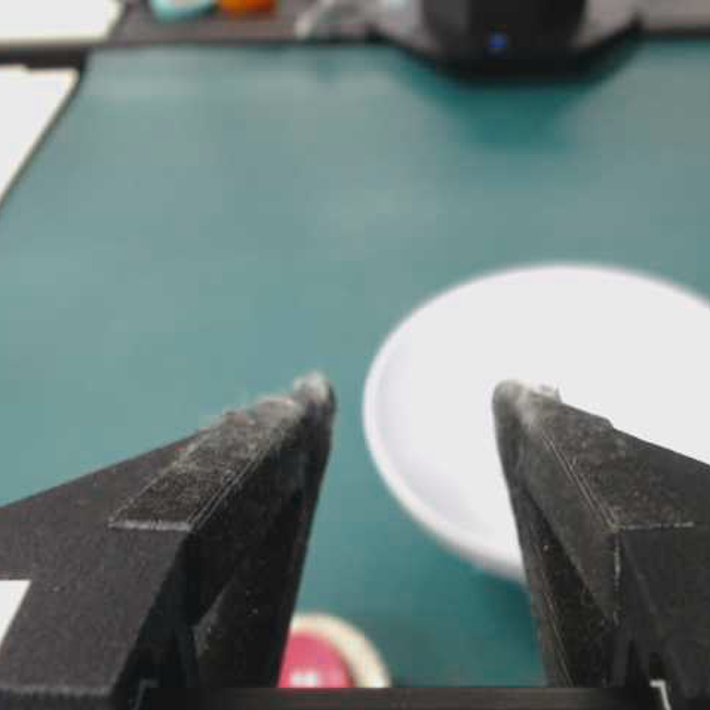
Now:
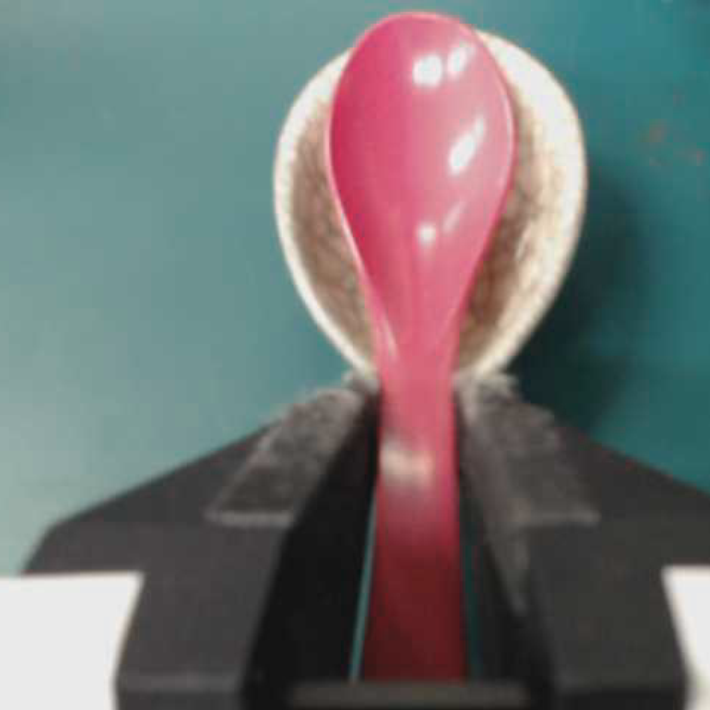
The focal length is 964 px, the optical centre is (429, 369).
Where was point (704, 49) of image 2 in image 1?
[499, 610]
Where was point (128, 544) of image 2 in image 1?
on the gripper
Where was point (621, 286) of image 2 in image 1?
out of view
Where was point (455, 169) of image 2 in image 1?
out of view
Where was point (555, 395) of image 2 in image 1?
out of view
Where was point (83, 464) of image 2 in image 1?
out of view
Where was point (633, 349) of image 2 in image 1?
out of view
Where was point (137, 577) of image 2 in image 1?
on the gripper
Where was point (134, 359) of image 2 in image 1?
out of view
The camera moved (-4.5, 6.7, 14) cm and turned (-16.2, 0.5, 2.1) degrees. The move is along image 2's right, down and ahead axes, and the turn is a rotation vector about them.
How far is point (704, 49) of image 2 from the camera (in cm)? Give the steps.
In image 1: (499, 610)
Lens distortion: small
Without the rotation = (499, 610) rotated by (16.2, -0.5, -2.1) degrees = (492, 330)
Parallax in y = 330 - 49 = 281 px
Pixels from centre = 330 - 369 = -39 px
Depth = (focal length * move down - pixels from centre * move ahead) / parallax = (964 * 6.7 - (-39) * 14) / 281 = (6458.8 - (-546)) / 281 = 7004.8 / 281 = 24.9 cm
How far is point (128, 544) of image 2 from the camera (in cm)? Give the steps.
In image 1: it moves with the camera, so can't triangulate
Estimated depth ~ 8.7 cm
